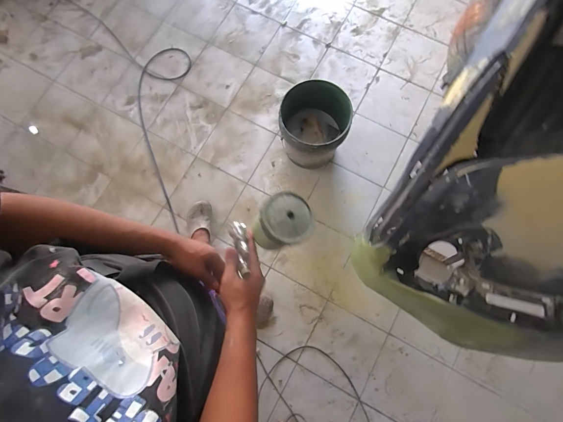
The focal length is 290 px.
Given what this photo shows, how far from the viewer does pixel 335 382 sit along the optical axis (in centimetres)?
125.0

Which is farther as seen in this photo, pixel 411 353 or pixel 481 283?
pixel 411 353

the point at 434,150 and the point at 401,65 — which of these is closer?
the point at 434,150

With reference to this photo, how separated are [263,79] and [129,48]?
0.750 m

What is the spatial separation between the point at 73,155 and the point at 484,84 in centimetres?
174.3

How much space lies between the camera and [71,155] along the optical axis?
1.507 meters

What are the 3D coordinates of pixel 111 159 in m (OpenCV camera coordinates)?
(-0.872, -0.265, 1.500)

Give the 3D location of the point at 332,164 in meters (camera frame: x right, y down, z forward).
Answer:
(0.253, -0.229, 1.446)

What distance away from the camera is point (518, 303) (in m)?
0.551

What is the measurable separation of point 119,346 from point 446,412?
145.9 centimetres

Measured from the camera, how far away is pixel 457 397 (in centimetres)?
122.9

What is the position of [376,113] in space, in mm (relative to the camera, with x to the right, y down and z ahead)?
(491, -501, 1507)

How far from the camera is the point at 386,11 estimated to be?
1.669m

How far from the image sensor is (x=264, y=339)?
4.152 feet

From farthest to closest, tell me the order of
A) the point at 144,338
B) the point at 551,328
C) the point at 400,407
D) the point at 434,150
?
the point at 400,407 > the point at 551,328 > the point at 434,150 > the point at 144,338

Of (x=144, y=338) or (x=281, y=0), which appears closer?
(x=144, y=338)

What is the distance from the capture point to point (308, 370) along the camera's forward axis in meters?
1.261

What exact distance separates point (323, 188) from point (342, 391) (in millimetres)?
898

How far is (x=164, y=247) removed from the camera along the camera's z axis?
0.479 meters

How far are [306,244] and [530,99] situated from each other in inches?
39.45

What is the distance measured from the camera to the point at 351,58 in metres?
1.595

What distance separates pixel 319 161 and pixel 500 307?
938 mm

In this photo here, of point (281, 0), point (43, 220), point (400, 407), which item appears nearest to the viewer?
point (43, 220)
